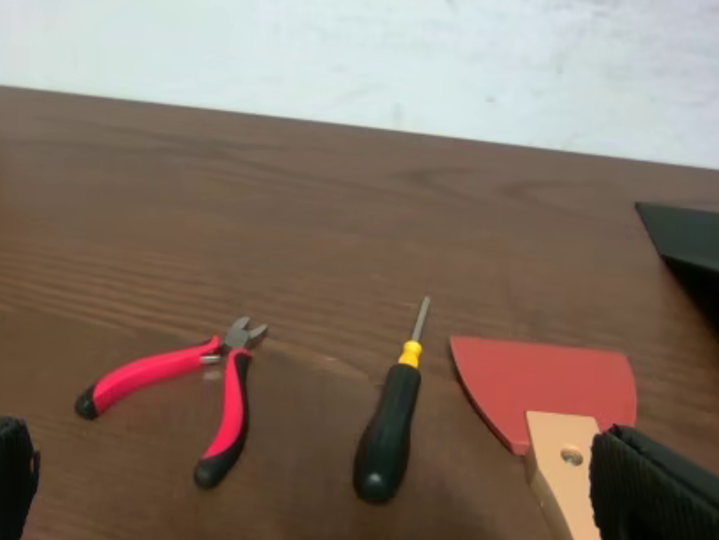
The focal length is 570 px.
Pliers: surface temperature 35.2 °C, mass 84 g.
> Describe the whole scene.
A pair of pliers with pink and black grips, a screwdriver and a red, fan-shaped piece with a tan block lie on a dark brown wooden surface. Black gripper parts show at the lower left and lower right edges, and another dark object sits at the right. A pale, whitish area is visible beyond the table.
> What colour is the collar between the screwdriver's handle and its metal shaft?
The collar is yellow.
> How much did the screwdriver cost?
Can't tell from the photo.
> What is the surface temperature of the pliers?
35.2 °C
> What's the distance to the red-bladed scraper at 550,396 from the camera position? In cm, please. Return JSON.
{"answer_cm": 30.5}
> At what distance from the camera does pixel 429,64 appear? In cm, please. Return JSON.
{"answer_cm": 55.3}
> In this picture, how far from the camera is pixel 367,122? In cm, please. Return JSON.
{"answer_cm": 59.9}
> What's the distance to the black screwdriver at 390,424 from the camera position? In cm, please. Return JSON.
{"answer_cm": 28.0}
